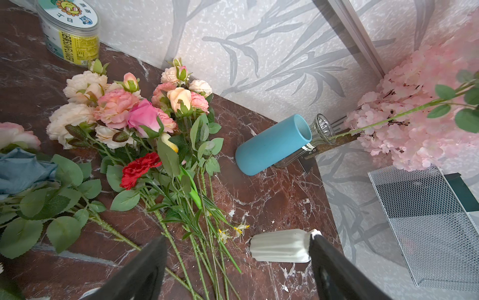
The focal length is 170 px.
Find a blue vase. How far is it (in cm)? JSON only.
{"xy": [268, 147], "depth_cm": 43.1}
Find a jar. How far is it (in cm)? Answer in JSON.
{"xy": [68, 18], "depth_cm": 29.1}
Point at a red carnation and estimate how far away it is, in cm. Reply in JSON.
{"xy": [138, 167], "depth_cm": 26.9}
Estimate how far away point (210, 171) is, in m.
0.41
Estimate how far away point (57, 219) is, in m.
0.23
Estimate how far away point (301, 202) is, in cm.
65.7
